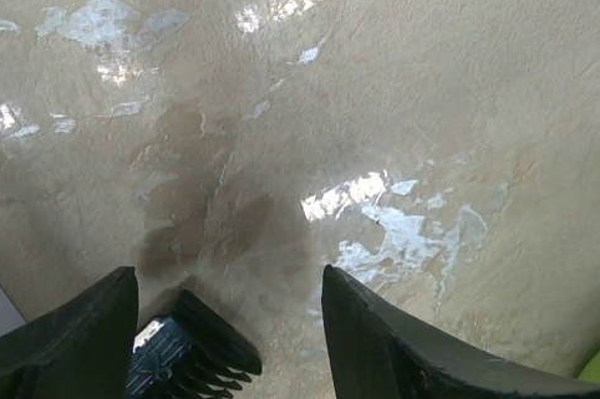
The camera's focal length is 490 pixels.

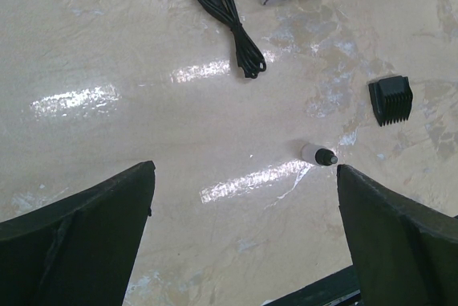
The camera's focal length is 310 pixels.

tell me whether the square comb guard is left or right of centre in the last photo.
right
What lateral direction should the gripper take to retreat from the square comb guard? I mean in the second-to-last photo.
right
